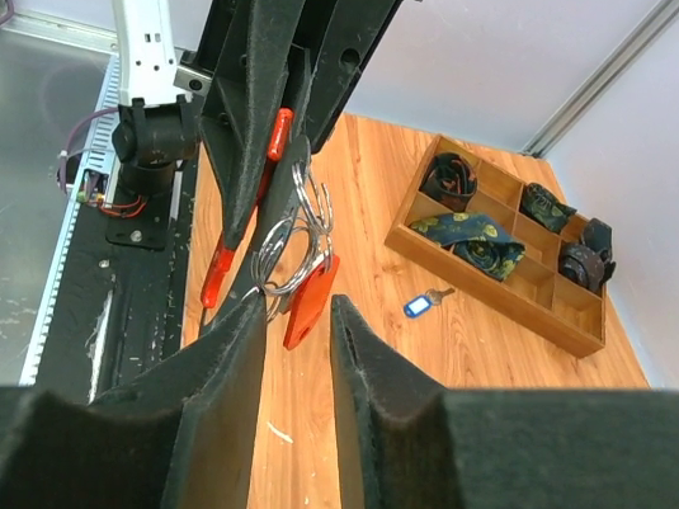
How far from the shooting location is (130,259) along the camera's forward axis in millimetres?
573

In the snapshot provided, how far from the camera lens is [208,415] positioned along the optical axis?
2.82 inches

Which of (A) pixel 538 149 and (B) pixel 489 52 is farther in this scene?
(A) pixel 538 149

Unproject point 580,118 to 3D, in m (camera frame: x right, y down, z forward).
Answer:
(0.480, -0.271, 0.991)

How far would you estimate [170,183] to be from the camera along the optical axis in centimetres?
62.4

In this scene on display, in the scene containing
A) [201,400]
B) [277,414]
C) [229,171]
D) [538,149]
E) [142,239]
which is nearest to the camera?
[201,400]

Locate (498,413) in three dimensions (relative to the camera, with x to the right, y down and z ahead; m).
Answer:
(0.011, 0.011, 0.033)

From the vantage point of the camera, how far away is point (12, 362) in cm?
46.8

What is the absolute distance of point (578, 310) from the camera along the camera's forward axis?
0.798m

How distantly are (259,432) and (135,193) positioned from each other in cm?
32.8

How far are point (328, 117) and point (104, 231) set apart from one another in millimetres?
478

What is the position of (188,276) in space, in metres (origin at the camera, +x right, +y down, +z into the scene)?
(-0.184, 0.026, 0.595)

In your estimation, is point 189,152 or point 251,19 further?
point 189,152

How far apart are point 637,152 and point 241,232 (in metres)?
0.892

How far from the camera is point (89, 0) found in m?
0.726

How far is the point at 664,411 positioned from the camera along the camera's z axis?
0.034 metres

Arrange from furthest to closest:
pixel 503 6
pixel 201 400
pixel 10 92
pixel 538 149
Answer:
pixel 538 149, pixel 503 6, pixel 10 92, pixel 201 400

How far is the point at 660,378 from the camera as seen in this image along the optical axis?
30.75 inches

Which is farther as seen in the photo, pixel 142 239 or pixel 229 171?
pixel 142 239

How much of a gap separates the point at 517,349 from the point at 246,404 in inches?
26.81

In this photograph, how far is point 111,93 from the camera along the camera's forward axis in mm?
704

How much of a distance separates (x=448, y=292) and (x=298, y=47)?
23.44 inches

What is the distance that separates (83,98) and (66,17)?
0.170 m
